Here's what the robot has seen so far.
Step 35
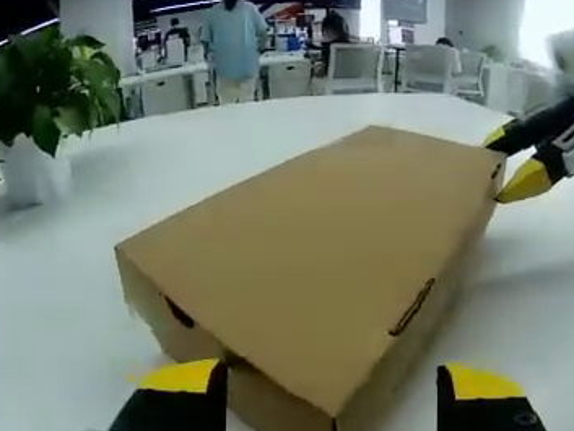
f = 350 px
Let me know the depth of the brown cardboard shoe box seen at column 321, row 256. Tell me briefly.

About 15.1 centimeters from the camera.

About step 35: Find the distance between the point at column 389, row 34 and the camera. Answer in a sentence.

The point at column 389, row 34 sits about 325.4 centimeters away.

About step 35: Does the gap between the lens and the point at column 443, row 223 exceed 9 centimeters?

yep

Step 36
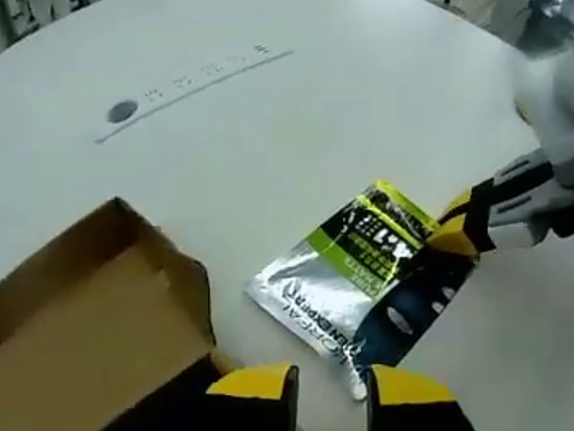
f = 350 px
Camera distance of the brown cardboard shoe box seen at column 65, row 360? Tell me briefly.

Roughly 16.5 centimeters.

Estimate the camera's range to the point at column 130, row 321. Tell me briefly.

17.6 centimeters from the camera.

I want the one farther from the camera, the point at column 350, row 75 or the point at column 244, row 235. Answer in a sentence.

The point at column 350, row 75 is deeper.

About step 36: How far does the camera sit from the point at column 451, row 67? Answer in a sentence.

Its depth is about 44.6 centimeters.

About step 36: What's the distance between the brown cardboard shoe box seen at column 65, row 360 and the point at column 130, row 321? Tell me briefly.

Close to 5.6 centimeters.

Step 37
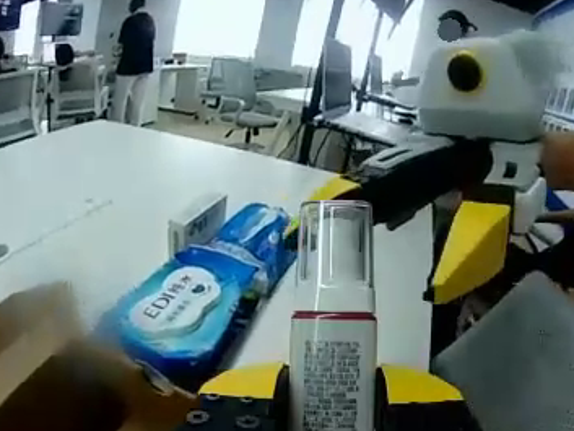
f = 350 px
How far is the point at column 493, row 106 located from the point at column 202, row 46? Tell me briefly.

Around 522.8 centimeters.

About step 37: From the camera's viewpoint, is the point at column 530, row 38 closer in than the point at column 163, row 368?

yep

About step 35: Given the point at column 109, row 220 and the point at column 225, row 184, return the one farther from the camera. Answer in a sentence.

The point at column 225, row 184 is further.

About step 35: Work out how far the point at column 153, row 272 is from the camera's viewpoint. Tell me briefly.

15.0 centimeters, roughly.

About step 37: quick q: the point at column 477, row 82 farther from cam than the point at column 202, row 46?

nope

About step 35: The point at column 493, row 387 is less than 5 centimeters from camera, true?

nope

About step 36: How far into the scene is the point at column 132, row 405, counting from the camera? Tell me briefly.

About 12.4 centimeters from the camera.

